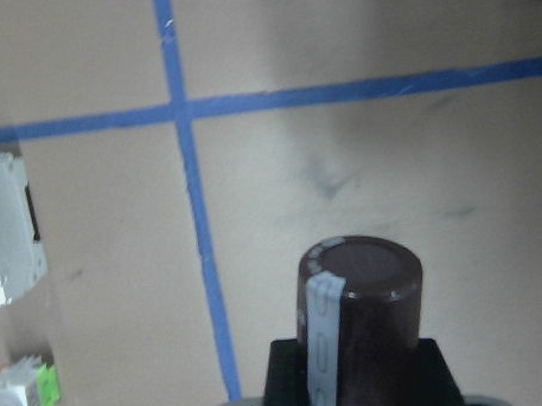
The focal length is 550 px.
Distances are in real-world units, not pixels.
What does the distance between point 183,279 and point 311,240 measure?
3.24 inches

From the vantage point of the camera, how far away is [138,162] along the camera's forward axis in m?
0.321

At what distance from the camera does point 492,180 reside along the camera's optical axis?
0.291 metres

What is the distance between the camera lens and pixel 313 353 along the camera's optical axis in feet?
0.445

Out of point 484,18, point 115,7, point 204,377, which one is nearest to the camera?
point 484,18

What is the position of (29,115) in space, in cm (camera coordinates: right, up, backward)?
(-13.8, 5.1, -32.3)

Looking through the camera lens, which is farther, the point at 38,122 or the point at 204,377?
the point at 204,377

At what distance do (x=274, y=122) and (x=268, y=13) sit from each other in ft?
0.190

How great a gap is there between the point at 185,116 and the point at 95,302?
0.439 ft

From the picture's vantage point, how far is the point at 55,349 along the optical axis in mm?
369

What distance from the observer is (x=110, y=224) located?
0.336 meters

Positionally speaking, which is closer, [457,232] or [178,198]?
[457,232]

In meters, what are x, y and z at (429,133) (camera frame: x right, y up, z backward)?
(0.086, 0.038, -0.289)

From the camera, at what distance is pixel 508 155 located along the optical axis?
0.939ft

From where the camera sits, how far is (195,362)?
355 millimetres

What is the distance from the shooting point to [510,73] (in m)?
0.274

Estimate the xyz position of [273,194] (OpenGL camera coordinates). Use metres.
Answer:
(0.001, 0.005, -0.314)

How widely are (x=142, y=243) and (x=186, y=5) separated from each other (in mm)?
141

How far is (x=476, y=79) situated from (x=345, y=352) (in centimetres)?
19.9

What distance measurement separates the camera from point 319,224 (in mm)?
315

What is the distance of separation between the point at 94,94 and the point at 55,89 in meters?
0.023

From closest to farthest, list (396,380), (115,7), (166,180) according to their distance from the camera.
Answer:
(396,380)
(115,7)
(166,180)

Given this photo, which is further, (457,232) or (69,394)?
(69,394)
